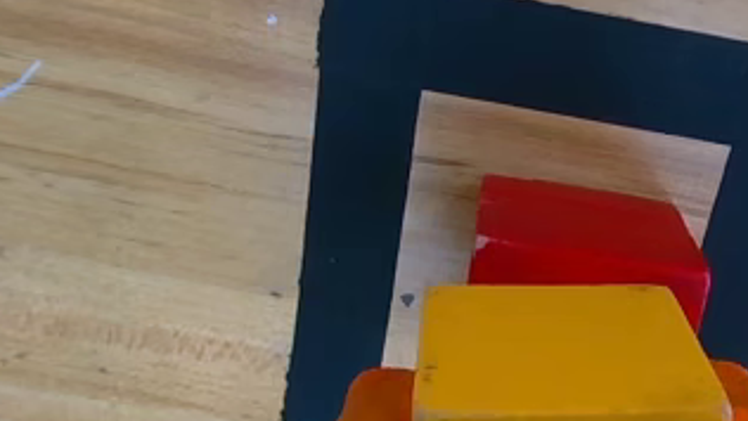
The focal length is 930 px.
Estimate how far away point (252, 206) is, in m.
0.19
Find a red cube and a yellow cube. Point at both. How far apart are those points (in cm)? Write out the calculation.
Red cube: at (588, 249), depth ≈ 15.5 cm
Yellow cube: at (569, 419), depth ≈ 11.6 cm
Gap in the image plane ≈ 2.6 cm
Depth gap = 15.5 - 11.6 = 3.9 cm
Distance = √(gap in the image plane² + depth gap²) = √(2.6² + 3.9²) = 4.7 cm
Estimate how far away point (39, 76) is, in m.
0.18
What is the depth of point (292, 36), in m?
0.18
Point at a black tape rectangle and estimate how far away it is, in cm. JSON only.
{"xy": [353, 114], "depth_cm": 18.3}
